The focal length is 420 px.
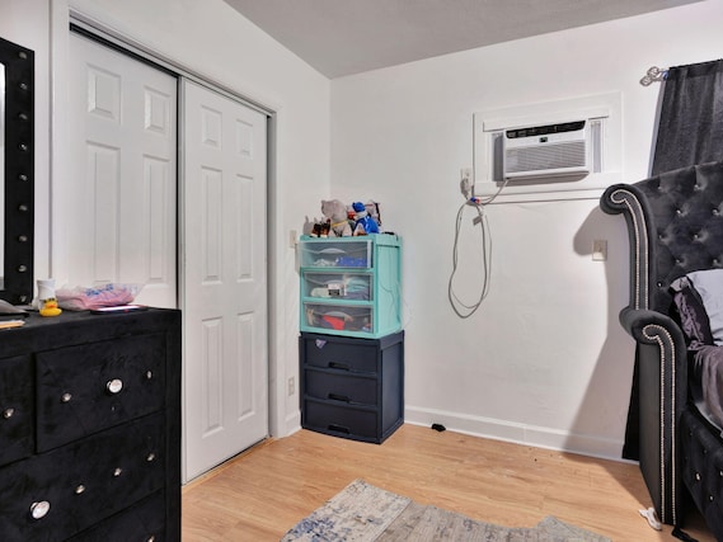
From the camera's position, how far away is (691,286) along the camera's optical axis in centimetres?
189

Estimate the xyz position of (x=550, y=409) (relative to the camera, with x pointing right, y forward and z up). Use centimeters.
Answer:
(110, 243, -80)

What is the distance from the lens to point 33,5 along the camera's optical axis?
4.69 feet

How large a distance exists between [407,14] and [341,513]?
96.4 inches

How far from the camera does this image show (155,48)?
183 cm

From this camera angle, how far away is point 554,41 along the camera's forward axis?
2409mm

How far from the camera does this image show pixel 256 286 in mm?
2498

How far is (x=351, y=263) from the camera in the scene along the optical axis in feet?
8.55

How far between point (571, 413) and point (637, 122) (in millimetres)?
1640

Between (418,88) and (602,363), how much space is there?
6.65 feet

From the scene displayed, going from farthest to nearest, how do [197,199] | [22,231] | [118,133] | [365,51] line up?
[365,51] → [197,199] → [118,133] → [22,231]

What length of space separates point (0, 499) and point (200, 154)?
5.25ft

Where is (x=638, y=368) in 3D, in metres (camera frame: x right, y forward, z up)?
(1.46, 2.18, -0.51)

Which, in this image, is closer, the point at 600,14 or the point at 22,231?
the point at 22,231

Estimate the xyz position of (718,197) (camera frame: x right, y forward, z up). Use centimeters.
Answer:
(172, 199, 36)

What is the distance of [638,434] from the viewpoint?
7.22 ft

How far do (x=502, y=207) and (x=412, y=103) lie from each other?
93 cm

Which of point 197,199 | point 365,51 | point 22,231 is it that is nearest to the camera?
point 22,231

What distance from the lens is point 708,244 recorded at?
2005 millimetres

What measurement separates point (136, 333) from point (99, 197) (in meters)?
0.82

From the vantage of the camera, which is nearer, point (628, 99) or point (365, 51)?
point (628, 99)

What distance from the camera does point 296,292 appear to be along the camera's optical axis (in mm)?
2743
